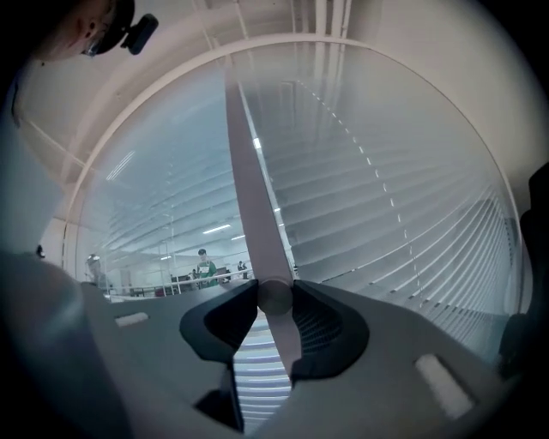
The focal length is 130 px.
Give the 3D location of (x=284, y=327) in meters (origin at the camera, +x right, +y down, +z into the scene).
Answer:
(0.008, 0.099, 0.094)

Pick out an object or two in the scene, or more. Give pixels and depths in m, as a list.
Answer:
- tilt wand (253, 188): 0.123 m

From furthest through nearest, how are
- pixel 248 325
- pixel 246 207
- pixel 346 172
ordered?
pixel 346 172 > pixel 246 207 > pixel 248 325

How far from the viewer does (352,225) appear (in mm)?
142

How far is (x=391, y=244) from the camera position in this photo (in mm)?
128

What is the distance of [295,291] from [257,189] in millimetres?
96

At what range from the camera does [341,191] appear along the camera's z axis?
0.511 feet

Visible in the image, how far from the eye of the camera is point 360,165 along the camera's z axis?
0.164m

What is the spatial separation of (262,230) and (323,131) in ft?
0.651

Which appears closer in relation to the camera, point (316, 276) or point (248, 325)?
point (248, 325)

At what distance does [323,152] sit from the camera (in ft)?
0.581

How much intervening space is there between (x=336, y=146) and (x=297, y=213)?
0.425 ft

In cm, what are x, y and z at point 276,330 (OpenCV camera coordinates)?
(0.1, 10.2, 9.4)

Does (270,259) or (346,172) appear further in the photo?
(346,172)

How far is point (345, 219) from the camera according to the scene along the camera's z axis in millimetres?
145

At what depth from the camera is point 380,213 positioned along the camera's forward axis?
140mm

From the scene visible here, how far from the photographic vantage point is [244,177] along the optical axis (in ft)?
0.415
